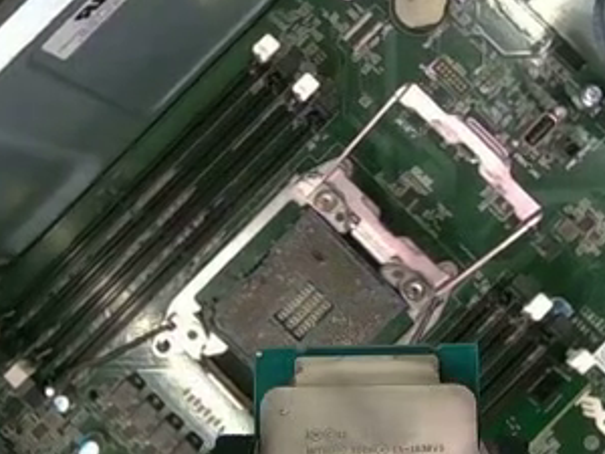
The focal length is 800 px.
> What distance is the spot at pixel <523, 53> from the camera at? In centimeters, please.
The camera is 30.0 cm from the spot at pixel <523, 53>.
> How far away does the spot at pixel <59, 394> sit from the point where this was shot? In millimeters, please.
Roughly 305 mm.
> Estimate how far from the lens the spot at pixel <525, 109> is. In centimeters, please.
30.1 cm.
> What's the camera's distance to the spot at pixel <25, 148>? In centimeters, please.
Roughly 23.3 cm from the viewpoint.
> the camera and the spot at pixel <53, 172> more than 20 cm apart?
yes
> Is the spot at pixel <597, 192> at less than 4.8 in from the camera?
no
